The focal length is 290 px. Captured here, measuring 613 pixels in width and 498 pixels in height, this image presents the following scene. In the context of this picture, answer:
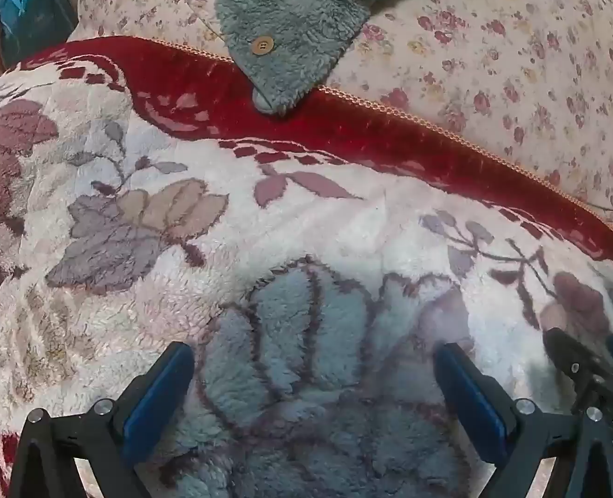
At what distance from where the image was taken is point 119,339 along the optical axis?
104 millimetres

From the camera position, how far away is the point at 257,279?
135 millimetres

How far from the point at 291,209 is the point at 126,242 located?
10.7cm

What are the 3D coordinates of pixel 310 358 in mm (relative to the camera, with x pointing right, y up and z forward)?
(2, -43, 107)

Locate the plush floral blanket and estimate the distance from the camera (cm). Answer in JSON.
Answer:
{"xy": [205, 210], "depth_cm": 17.6}

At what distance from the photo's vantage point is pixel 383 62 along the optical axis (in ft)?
0.907

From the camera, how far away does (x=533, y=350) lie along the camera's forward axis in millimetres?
115

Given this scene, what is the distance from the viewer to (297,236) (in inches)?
6.36

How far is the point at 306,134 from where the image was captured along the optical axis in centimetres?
29.0

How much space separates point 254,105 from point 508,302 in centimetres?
30.2

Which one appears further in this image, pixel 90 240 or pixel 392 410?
pixel 90 240

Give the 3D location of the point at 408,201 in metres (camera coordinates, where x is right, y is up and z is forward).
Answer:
(0.077, 0.037, 0.205)

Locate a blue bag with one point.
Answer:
(34, 14)

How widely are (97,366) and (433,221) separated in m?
0.216

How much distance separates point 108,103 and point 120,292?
222mm

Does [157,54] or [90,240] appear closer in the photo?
[90,240]

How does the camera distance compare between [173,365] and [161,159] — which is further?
[161,159]

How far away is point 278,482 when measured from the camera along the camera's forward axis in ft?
0.230

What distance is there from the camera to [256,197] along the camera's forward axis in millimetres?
191
